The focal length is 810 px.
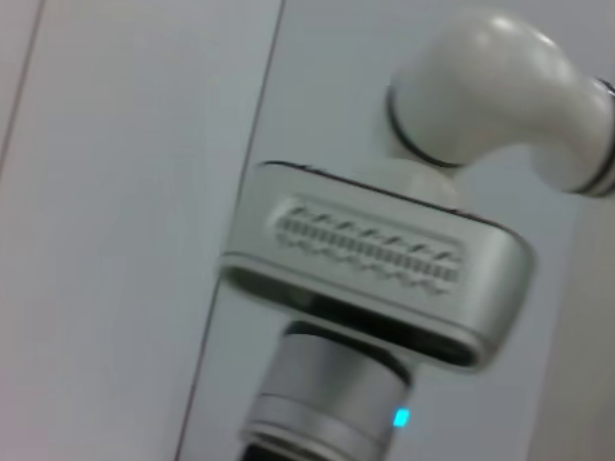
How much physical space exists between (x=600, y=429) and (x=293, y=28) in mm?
1011

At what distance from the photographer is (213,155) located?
918 mm

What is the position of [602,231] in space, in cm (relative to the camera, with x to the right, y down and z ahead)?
(58.5, 0.3, 163.6)

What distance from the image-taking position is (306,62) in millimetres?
1001

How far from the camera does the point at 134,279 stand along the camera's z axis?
0.812 metres

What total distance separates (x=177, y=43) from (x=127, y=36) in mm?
83

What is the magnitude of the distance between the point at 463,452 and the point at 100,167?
47.1 centimetres

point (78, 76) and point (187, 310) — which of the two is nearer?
point (78, 76)

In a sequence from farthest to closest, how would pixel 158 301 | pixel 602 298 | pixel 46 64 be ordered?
pixel 602 298 → pixel 158 301 → pixel 46 64

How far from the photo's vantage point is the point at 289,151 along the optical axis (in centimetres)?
98.3

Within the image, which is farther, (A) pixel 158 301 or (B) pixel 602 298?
(B) pixel 602 298

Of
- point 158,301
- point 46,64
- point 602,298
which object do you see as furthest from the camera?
point 602,298

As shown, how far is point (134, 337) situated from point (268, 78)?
1.218ft

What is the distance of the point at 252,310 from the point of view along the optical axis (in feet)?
3.141

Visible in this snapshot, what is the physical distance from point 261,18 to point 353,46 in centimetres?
11.6

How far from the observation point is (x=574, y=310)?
160.7 centimetres

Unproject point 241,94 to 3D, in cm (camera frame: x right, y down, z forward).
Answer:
(-7.7, -16.0, 95.4)

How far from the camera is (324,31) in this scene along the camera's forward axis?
100.4cm

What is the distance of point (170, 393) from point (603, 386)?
0.982 m

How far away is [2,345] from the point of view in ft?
2.130

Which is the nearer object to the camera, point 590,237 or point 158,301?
point 158,301

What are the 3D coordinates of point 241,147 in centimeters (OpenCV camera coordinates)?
(-7.9, -9.9, 97.4)

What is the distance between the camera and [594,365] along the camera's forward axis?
1.582m
